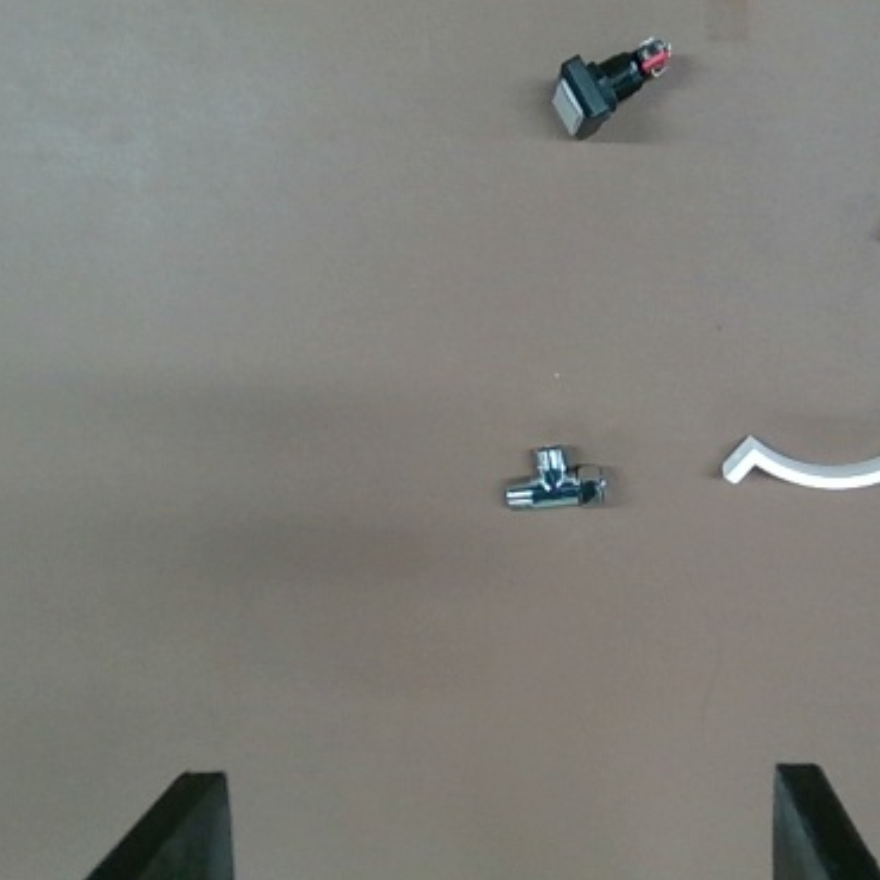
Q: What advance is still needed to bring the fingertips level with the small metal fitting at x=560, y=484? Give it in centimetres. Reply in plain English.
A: Projected onto the approach axis, the distance from the fingertips to the small metal fitting at x=560, y=484 comes to 38.8 cm.
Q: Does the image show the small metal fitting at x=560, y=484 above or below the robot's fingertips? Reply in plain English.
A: In the image, the small metal fitting at x=560, y=484 is above the robot's fingertips.
